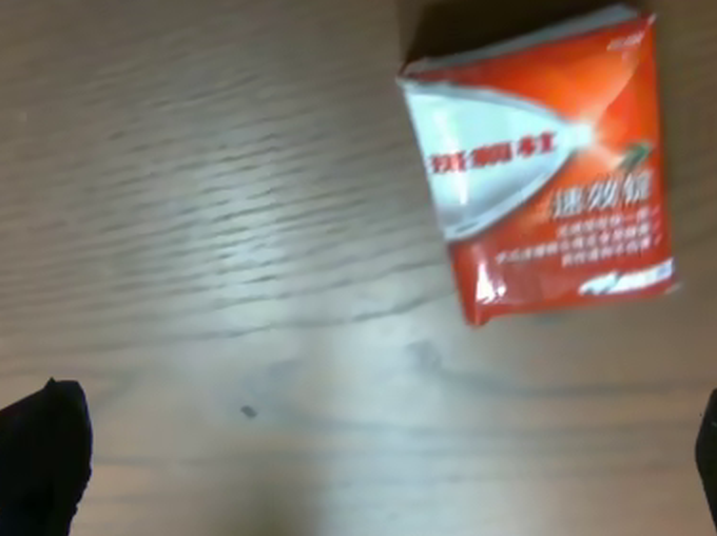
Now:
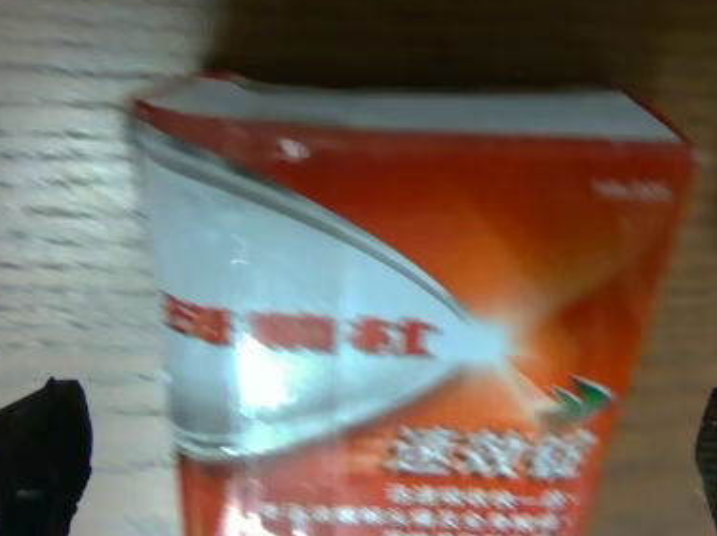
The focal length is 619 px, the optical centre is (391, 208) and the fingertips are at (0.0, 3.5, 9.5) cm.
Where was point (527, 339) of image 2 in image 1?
[599, 127]
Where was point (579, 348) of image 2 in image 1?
[625, 126]
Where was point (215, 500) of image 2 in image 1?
[472, 261]
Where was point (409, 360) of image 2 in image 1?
[548, 153]
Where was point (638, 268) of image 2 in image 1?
[638, 77]
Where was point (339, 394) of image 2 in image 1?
[520, 182]
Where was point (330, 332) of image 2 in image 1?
[508, 150]
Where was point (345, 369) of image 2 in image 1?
[519, 168]
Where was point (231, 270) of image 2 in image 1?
[458, 133]
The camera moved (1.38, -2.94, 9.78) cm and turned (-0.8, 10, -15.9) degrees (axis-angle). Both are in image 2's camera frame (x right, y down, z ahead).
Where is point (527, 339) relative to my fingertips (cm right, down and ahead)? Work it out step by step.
Same point in image 1: (599, 127)
Lens distortion: small
Without the rotation = (599, 127) rotated by (0.8, -10, 15.9) degrees = (500, 165)
Parallax in y = 165 - 339 = -174 px
Pixels from centre = 165 - 208 = -43 px
Depth = (focal length * move down - pixels from centre * move ahead) / parallax = (619 * (-2.94) - (-43) * 9.78) / (-174) = (-1819.86 - (-420.54)) / (-174) = -1399.32 / (-174) = 8.0 cm
Right of the camera = (x - centre x) * depth / focal length = (527 - 391) * 8.0 / 619 = 1.8 cm
Down from the camera = (y - centre y) * depth / focal length = (339 - 208) * 8.0 / 619 = 1.7 cm
Offset = (right, down, depth) - fingertips = (1.8, 1.7, 8.0) - (0.0, 3.5, 9.5) = (1.8, -1.8, -1.5) cm
Would the fingertips close on that exact spot? no
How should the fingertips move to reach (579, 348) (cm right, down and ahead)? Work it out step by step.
Same point in image 1: (625, 126)
Lens distortion: small
Without the rotation = (625, 126) rotated by (0.8, -10, 15.9) degrees = (523, 171)
Parallax in y = 171 - 348 = -177 px
Pixels from centre = 171 - 208 = -37 px
Depth = (focal length * move down - pixels from centre * move ahead) / parallax = (619 * (-2.94) - (-37) * 9.78) / (-177) = (-1819.86 - (-361.86)) / (-177) = -1458 / (-177) = 8.2 cm
Right of the camera = (x - centre x) * depth / focal length = (579 - 391) * 8.2 / 619 = 2.5 cm
Down from the camera = (y - centre y) * depth / focal length = (348 - 208) * 8.2 / 619 = 1.9 cm
Offset = (right, down, depth) - fingertips = (2.5, 1.9, 8.2) - (0.0, 3.5, 9.5) = (2.5, -1.6, -1.3) cm
Would the fingertips close on that exact spot? no
